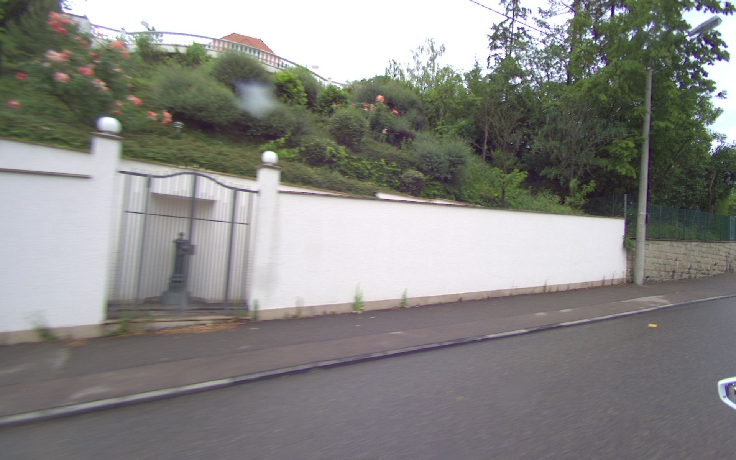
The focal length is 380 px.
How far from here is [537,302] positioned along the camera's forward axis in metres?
8.93

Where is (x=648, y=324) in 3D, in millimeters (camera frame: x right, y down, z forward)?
(5168, 1637, 7024)

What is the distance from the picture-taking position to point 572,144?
1455cm

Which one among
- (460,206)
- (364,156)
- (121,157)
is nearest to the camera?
(121,157)

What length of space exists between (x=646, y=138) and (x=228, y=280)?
14.7 meters

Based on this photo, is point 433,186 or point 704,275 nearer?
point 433,186

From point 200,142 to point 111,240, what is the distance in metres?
2.82

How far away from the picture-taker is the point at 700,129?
15019 mm

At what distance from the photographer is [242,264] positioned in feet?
27.5

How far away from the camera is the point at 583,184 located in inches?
543

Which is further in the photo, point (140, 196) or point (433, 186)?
point (433, 186)

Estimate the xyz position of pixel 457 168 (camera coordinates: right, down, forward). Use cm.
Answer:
(308, -220, 1347)

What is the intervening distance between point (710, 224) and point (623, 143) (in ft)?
30.9

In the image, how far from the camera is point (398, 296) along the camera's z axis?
8464 millimetres

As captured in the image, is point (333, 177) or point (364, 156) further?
point (364, 156)

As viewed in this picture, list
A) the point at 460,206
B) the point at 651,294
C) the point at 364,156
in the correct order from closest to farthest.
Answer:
the point at 460,206 → the point at 651,294 → the point at 364,156

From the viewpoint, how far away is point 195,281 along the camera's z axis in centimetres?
816

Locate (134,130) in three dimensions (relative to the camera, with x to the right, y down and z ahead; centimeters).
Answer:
(-513, -214, 821)

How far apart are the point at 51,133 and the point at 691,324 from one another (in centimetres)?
1211

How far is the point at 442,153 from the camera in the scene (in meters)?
13.2

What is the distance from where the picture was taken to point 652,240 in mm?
14932

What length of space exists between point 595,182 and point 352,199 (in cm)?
1169

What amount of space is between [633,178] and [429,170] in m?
8.04
